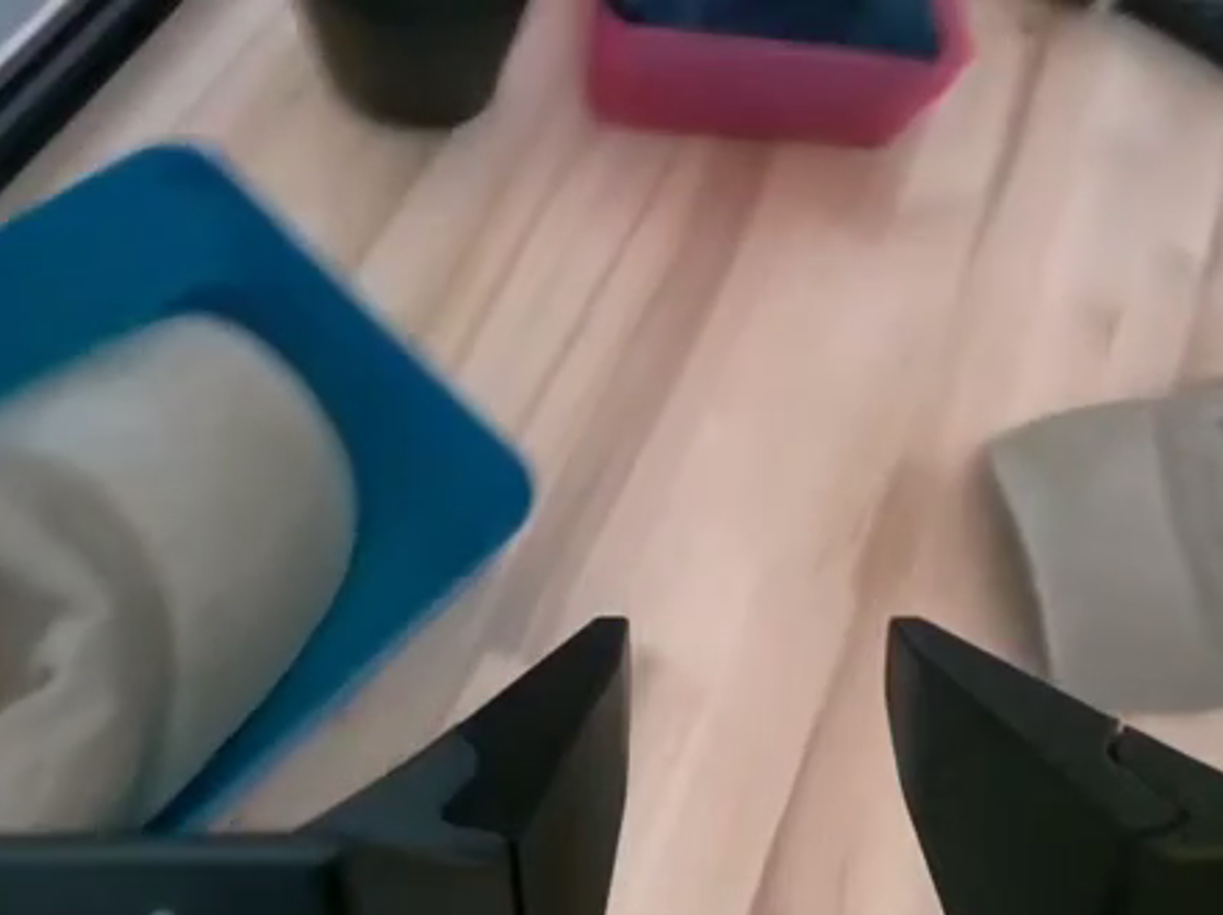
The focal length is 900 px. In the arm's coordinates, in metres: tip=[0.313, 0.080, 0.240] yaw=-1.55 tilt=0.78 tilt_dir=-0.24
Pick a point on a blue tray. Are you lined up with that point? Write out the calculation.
Blue tray: pixel (153, 245)
Where the gripper would land if it went straight down: (545, 816)
Gap right in the picture ≈ -0.162 m
Gap up in the picture ≈ 0.194 m
Picture right, in the arm's axes = (cos(yaw), sin(yaw)) = (cos(-1.55), sin(-1.55)) = (0.021, -1.000)
Picture up, in the arm's axes = (-sin(yaw), cos(yaw)) = (1.000, 0.021)
Move = gap right * picture right + gap up * picture up = -0.162 * (0.021, -1.000) + 0.194 * (1.000, 0.021) = (0.191, 0.166) m
Goal = tip + move = (0.313, 0.080) + (0.191, 0.166) = (0.504, 0.246) m
Distance to move = sqrt(0.191^2 + 0.166^2) = 0.253 m
Lined up (within 0.02 m)? 0.253 >= 0.02, so no
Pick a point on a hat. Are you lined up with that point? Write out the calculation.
Hat: pixel (1202, 580)
Where the gripper would land if it went straight down: (545, 816)
Gap right in the picture ≈ 0.279 m
Gap up in the picture ≈ 0.098 m
Picture right, in the arm's axes = (cos(yaw), sin(yaw)) = (cos(-1.55), sin(-1.55)) = (0.021, -1.000)
Picture up, in the arm's axes = (-sin(yaw), cos(yaw)) = (1.000, 0.021)
Move = gap right * picture right + gap up * picture up = 0.279 * (0.021, -1.000) + 0.098 * (1.000, 0.021) = (0.104, -0.277) m
Goal = tip + move = (0.313, 0.080) + (0.104, -0.277) = (0.417, -0.197) m
Distance to move = sqrt(0.104^2 + (-0.277)^2) = 0.296 m
Lined up (within 0.02 m)? 0.296 >= 0.02, so no
